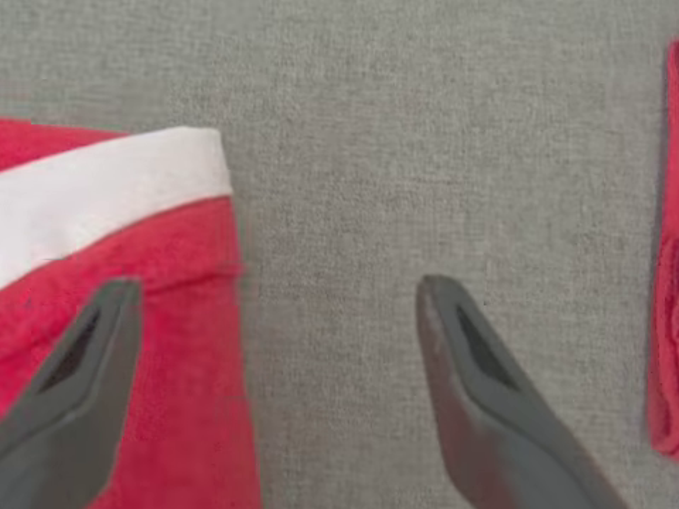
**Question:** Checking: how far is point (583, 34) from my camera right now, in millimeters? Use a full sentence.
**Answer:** The distance from the camera to point (583, 34) is 236 mm.

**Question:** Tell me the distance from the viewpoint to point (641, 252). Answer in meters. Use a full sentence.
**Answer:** Point (641, 252) lies at roughly 0.211 m from the camera.

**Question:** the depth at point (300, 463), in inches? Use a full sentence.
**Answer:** The distance from the camera to point (300, 463) is 7.5 in.

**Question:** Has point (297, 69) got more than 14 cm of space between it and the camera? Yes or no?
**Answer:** yes

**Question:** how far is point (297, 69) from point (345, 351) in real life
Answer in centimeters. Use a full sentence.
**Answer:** Point (345, 351) and point (297, 69) are 9.2 cm apart.

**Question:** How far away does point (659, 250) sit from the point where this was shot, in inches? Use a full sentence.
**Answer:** The estimated depth of point (659, 250) from the camera is 8.1 in.

